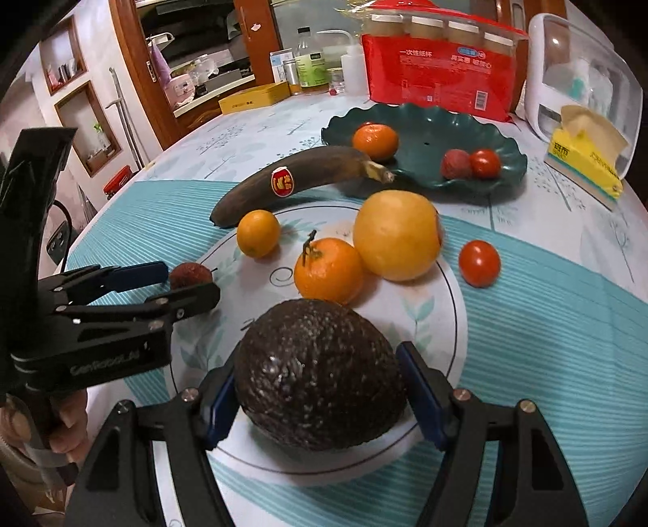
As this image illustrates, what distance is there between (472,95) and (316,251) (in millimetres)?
447

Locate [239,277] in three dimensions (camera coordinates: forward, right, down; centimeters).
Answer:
(17.2, -6.2, -0.1)

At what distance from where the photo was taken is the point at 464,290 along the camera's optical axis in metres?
0.138

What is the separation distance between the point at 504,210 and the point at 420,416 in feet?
0.635

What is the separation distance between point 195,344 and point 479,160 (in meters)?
0.277

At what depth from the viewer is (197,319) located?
15.6cm

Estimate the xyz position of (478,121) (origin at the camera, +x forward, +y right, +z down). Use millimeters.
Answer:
(313, 276, -284)

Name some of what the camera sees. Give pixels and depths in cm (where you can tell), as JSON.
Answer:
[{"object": "green dish", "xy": [498, 178]}, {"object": "banana", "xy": [292, 183], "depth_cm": 18.6}, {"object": "oranges", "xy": [328, 270], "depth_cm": 12.4}, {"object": "printed ring", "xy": [457, 319]}, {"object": "avocado", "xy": [320, 375], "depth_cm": 7.4}]

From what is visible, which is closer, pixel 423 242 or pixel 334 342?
pixel 334 342

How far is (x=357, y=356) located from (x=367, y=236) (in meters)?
0.070

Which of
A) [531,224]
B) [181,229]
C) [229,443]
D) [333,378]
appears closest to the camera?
[333,378]

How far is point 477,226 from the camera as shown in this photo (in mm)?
167

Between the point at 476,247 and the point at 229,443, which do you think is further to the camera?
the point at 476,247

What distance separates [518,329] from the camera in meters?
0.115

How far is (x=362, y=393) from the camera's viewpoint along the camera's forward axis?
0.250 feet

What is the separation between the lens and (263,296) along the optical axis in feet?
0.521

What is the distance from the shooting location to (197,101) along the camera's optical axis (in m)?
1.024

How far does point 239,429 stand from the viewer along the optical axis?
110 millimetres
